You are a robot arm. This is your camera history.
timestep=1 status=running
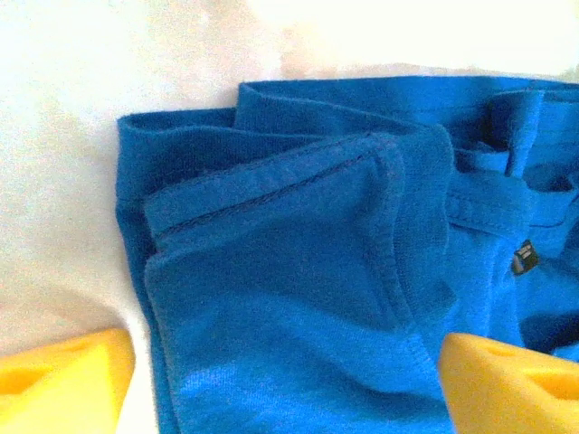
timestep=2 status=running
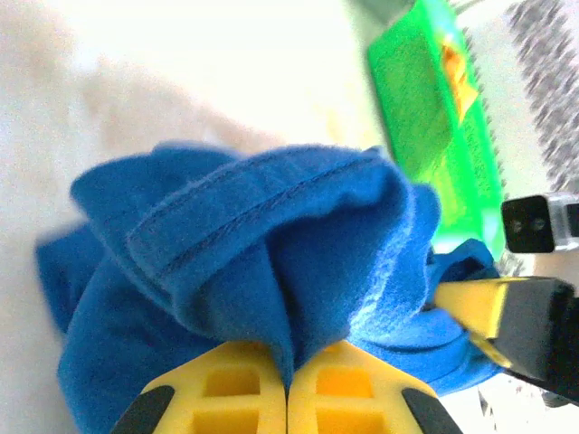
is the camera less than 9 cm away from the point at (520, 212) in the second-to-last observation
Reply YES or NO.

NO

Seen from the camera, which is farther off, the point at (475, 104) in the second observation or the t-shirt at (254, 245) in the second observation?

the point at (475, 104) in the second observation

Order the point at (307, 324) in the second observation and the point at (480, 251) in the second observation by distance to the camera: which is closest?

the point at (307, 324) in the second observation

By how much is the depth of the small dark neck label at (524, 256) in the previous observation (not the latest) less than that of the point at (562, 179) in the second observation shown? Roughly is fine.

45 cm

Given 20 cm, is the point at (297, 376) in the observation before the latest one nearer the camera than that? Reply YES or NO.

YES

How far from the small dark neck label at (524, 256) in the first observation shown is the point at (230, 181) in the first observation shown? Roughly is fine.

12 cm

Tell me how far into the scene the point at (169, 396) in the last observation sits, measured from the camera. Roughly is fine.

6 cm

